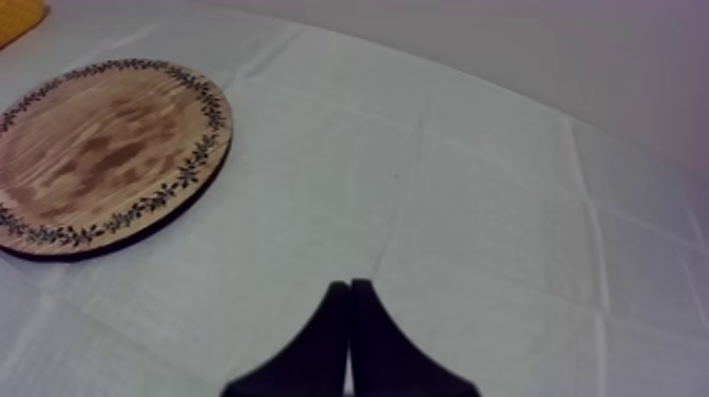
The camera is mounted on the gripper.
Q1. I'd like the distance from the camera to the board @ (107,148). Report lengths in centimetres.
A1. 33.2

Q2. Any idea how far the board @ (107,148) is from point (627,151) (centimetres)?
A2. 70.6

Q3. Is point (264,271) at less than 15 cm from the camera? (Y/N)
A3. N

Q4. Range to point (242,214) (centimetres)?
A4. 32.6

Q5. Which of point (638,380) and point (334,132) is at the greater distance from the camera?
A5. point (334,132)

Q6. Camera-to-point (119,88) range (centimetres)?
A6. 39.6

